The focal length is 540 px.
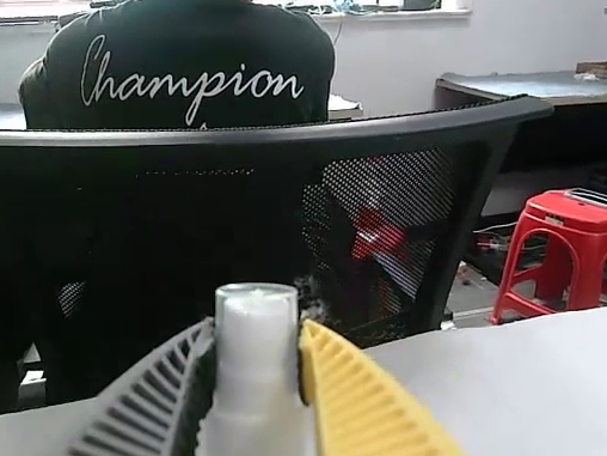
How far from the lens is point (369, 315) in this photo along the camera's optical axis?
55.4cm

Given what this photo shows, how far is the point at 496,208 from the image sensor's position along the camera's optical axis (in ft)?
6.935

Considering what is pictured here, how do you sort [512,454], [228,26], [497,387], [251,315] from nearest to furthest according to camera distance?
[251,315], [512,454], [497,387], [228,26]

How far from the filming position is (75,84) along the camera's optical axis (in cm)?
65.4

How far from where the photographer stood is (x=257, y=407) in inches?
4.81

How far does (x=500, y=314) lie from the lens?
1.692 m

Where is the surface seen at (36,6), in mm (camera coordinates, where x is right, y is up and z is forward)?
(-966, 800, 1907)

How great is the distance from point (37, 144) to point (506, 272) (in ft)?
5.062

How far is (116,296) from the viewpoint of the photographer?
467 millimetres

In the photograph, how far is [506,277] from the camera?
1.657 m

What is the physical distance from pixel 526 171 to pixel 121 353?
1891 mm

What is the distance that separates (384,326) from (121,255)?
281mm

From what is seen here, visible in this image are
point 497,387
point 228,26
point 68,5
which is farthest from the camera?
point 68,5

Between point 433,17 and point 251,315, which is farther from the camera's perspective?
point 433,17

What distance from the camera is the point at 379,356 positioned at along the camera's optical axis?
0.436 metres

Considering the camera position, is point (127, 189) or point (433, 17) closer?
point (127, 189)

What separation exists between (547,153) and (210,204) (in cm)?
192.8

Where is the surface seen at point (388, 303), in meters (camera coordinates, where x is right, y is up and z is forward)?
(0.087, -0.077, 0.557)

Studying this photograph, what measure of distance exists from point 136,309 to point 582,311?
1.297 ft

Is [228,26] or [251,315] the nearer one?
[251,315]

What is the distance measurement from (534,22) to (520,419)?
2201 millimetres

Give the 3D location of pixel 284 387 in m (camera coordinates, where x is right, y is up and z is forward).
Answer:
(-0.004, -0.036, 0.124)

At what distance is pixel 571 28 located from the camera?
87.96 inches
